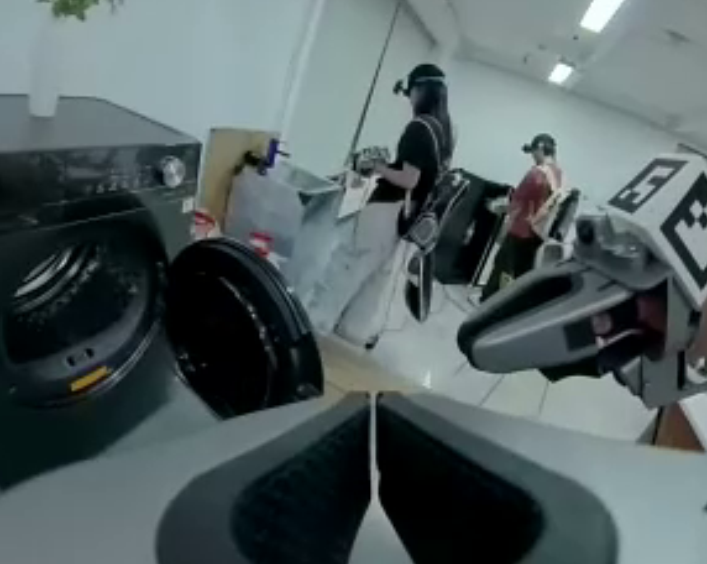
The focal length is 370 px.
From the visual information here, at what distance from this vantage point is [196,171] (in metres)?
0.833

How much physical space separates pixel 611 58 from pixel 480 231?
2.663 meters

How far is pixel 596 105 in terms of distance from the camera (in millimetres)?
4194

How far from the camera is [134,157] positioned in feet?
2.135

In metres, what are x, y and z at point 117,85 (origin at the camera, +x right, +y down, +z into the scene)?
(-0.942, -0.737, 1.203)

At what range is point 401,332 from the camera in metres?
2.595

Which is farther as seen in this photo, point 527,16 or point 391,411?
point 527,16

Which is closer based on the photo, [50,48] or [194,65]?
[50,48]

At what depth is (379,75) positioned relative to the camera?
3625 mm

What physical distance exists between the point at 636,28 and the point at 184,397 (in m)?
4.222

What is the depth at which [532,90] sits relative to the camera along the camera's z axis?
447.2 cm

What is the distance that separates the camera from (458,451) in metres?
0.081

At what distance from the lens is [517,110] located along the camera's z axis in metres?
4.614

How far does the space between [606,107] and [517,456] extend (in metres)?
5.859

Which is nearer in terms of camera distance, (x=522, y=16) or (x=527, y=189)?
(x=527, y=189)

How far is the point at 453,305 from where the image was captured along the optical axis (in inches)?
124.44

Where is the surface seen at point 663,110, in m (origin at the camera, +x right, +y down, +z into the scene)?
(4.230, -2.198, 3.773)

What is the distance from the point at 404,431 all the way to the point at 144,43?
1.708 m

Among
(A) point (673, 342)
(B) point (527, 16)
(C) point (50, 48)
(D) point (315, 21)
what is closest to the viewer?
(A) point (673, 342)

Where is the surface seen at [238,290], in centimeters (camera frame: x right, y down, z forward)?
(-22.4, 2.0, 72.0)

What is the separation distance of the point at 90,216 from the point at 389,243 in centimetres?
137.6

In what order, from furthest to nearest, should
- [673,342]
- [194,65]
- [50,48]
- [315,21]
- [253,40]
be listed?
[315,21] → [253,40] → [194,65] → [50,48] → [673,342]

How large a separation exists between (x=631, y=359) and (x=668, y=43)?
4026 mm
